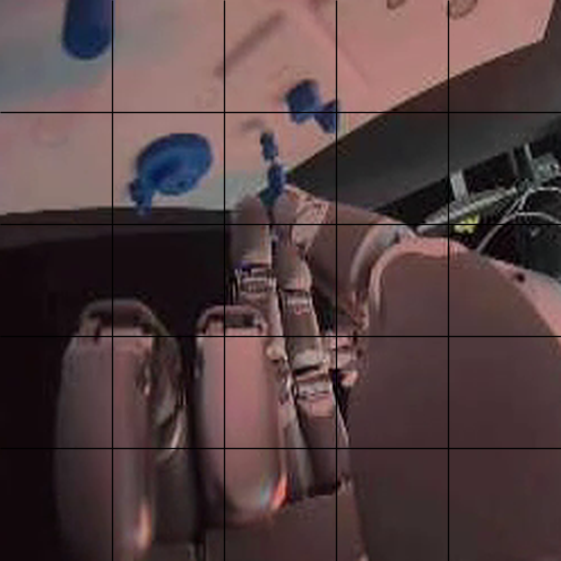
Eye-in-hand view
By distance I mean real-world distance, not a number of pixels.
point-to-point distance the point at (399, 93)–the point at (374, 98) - 26 millimeters
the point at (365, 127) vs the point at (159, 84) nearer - the point at (159, 84)
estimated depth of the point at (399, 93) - 259 millimeters
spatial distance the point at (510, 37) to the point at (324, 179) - 297 millimeters
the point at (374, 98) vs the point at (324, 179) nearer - the point at (374, 98)
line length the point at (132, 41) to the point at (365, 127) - 254 millimeters
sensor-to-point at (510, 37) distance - 186 millimeters
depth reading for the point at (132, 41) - 138 millimeters
